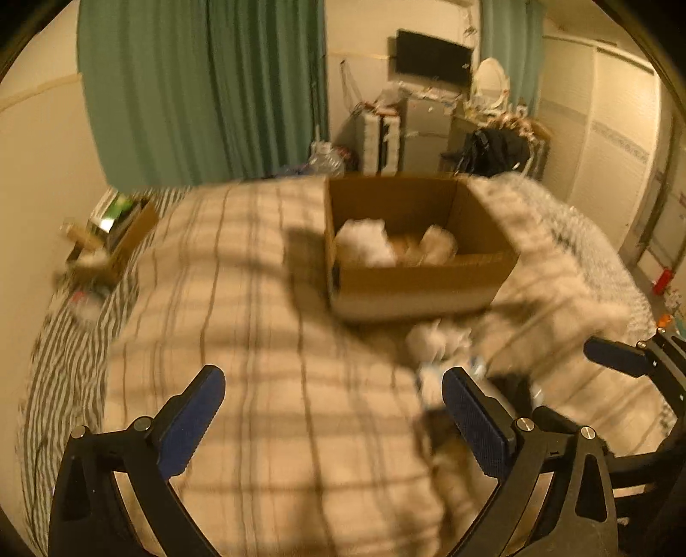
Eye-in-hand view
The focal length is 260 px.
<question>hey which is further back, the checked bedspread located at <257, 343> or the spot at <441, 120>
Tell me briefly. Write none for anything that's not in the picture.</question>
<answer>The more distant is the spot at <441, 120>.</answer>
